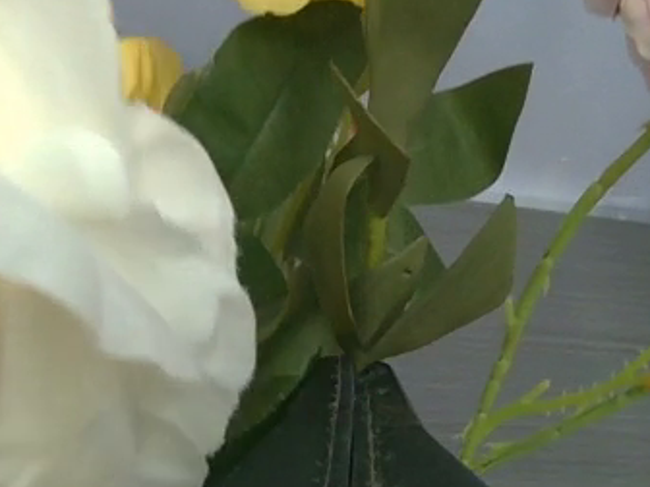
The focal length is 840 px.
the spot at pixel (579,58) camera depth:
663 mm
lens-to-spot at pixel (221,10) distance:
635 mm
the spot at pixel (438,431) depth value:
578 mm
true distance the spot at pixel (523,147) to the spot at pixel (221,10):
280 mm
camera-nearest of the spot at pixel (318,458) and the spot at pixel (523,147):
The spot at pixel (318,458)
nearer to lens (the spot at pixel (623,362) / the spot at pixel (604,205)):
The spot at pixel (623,362)
